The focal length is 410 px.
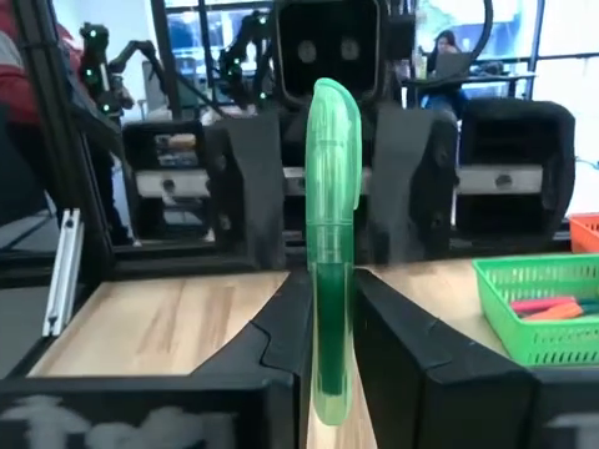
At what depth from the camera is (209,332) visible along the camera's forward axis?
43.4cm

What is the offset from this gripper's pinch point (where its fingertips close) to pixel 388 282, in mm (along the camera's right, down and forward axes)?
(100, 54, 396)

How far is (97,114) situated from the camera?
47.0 centimetres

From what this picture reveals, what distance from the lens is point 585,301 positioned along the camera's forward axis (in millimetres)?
426

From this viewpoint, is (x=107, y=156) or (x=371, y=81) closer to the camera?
(x=371, y=81)

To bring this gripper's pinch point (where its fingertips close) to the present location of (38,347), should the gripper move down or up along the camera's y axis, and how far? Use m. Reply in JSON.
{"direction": "down", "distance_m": 0.112}

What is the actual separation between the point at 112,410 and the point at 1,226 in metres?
3.620

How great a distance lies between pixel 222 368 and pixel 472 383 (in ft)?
0.109

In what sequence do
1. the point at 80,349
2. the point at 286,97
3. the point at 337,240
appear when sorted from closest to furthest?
the point at 337,240 < the point at 286,97 < the point at 80,349

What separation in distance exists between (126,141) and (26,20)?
0.360 meters

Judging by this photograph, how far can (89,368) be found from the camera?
0.391 m

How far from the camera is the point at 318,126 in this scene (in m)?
0.094

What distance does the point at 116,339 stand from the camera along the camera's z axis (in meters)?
0.431

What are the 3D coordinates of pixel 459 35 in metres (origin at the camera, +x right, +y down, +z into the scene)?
(1.640, -1.933, 4.107)

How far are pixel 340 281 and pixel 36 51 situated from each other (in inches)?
19.09

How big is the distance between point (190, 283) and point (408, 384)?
493mm

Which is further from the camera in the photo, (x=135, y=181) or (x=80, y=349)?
(x=80, y=349)

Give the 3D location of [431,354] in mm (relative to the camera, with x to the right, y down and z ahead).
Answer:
(21, 20, 64)

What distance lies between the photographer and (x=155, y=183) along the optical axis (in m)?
0.182

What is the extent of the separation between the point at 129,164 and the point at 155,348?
0.949 ft

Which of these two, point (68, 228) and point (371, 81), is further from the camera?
point (68, 228)

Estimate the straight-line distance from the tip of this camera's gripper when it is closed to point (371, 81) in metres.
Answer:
0.108

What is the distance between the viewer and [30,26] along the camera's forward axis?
0.420 metres

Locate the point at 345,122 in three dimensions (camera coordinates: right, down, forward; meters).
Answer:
(0.010, -0.023, 0.093)

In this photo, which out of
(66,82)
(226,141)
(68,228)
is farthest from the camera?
(68,228)

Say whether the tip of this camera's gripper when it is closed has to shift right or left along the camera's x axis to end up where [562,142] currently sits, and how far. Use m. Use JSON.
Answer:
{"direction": "right", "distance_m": 0.092}

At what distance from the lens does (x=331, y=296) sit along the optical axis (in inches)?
3.80
